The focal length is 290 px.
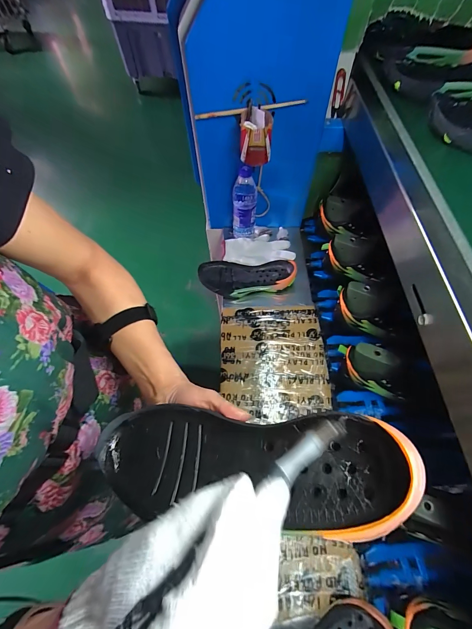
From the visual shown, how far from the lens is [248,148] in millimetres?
583

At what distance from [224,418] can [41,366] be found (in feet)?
0.533

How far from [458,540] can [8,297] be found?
0.736 m

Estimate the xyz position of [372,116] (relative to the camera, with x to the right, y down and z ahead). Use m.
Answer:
(0.285, -0.409, 0.550)

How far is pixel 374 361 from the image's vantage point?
575 mm

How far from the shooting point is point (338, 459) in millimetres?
237

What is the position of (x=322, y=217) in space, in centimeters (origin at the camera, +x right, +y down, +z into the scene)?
(26.6, -29.3, 82.3)

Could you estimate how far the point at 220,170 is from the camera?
28.14 inches

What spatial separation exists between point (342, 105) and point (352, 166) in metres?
0.132

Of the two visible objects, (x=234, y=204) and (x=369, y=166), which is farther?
(x=234, y=204)

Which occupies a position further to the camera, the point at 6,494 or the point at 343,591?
the point at 343,591

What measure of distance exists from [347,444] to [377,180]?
0.640 meters

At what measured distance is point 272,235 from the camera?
2.754 ft

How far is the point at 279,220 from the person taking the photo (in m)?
0.841

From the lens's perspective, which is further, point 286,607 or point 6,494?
point 286,607

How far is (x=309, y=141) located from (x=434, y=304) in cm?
53.0

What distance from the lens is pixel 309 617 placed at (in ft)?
1.561

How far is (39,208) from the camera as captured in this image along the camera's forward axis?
0.991 ft

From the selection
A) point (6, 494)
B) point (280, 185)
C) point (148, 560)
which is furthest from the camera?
point (280, 185)

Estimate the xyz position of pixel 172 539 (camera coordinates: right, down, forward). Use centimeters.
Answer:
(-3.5, 13.2, 18.3)

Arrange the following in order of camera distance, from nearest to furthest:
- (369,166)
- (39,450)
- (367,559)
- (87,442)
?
(39,450) → (87,442) → (367,559) → (369,166)

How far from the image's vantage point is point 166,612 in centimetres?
15.3

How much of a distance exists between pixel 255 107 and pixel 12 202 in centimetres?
49.4
